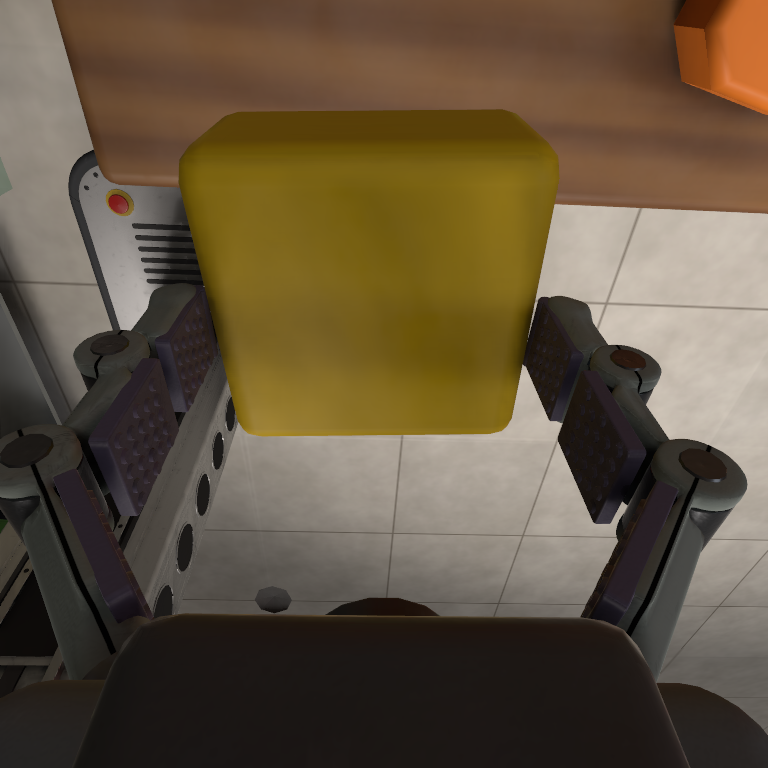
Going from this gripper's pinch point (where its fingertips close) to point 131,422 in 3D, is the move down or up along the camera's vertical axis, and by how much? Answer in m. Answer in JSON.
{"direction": "down", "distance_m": 0.020}

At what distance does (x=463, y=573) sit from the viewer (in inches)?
82.15

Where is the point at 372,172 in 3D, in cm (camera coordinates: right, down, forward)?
(-0.3, -4.7, 11.2)

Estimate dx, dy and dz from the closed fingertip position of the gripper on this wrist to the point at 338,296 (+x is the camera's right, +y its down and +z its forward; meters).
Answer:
(-0.009, -0.010, -0.009)

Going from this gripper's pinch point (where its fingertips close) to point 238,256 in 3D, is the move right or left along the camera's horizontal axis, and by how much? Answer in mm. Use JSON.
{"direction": "left", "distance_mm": 32}

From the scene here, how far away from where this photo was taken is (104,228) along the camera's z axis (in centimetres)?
92.4

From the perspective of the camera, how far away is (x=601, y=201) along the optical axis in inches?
14.06

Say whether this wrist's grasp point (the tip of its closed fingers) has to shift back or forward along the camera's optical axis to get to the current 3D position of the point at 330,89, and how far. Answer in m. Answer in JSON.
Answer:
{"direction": "forward", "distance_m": 0.172}

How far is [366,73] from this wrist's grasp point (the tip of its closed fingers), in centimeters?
24.2

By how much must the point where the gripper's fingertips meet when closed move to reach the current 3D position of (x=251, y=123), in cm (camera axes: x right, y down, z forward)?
(-3.1, -5.4, -1.0)

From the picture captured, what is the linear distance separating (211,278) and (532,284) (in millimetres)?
82

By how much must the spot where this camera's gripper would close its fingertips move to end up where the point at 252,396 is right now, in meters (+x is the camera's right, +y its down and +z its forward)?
(-0.036, 0.016, 0.011)

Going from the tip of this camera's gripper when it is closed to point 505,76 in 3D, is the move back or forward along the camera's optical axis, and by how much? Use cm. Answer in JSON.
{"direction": "forward", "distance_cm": 16.9}

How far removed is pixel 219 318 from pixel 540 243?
85 mm

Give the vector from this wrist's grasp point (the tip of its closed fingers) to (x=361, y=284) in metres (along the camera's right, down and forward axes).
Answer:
(-0.003, -0.013, -0.011)

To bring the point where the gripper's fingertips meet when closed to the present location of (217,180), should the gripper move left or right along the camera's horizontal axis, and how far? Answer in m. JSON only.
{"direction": "left", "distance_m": 0.034}

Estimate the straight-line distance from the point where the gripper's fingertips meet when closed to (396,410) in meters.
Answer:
0.026

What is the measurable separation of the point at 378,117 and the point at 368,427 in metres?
0.088

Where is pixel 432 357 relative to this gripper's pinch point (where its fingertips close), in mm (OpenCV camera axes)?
(17, 5, 3)

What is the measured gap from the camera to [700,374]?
146.3cm
